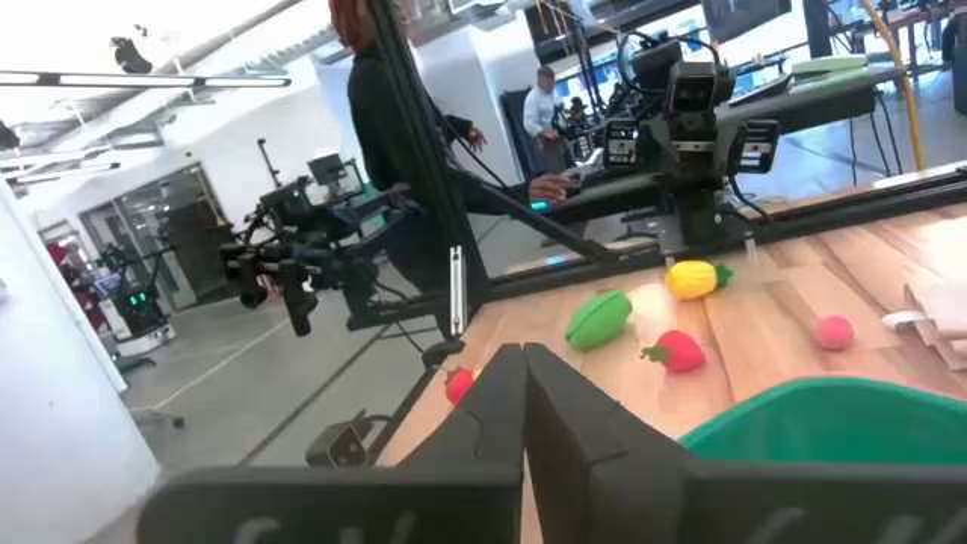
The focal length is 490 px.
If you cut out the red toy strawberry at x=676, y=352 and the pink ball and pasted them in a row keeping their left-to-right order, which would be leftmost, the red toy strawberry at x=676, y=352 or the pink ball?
The red toy strawberry.
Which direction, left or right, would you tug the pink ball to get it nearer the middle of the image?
Left.
